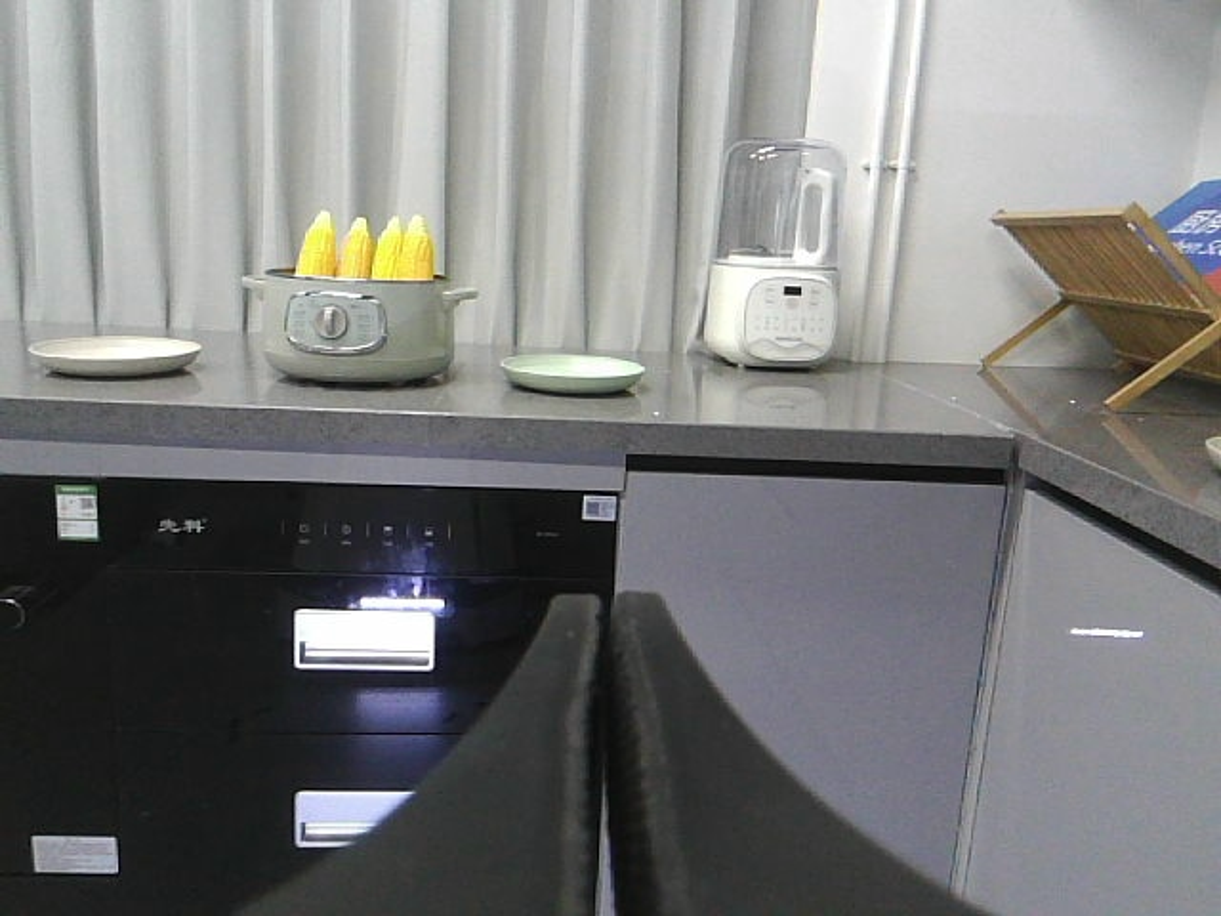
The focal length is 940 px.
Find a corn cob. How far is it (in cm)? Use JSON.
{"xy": [315, 262], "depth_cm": 126.8}
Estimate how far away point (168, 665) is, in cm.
111.7
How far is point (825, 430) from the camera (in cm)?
109.0
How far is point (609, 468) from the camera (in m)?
1.097
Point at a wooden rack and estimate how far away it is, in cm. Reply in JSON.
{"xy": [1113, 262], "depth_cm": 138.3}
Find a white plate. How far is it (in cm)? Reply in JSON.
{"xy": [73, 357], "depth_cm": 113.4}
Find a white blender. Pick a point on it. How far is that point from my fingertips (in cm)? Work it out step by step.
Where the fingertips would meet: pixel (610, 662), depth: about 12.0 cm
White blender: pixel (773, 277), depth: about 147.7 cm
Forward = object depth - fingertip depth = 147.7 - 12.0 = 135.7 cm
Right of the fingertips: about 25.7 cm
Down from the fingertips: about -26.6 cm
Straight-line distance = sqrt(forward^2 + right^2 + down^2) = sqrt(135.7^2 + 25.7^2 + (-26.6)^2) = 140.7 cm
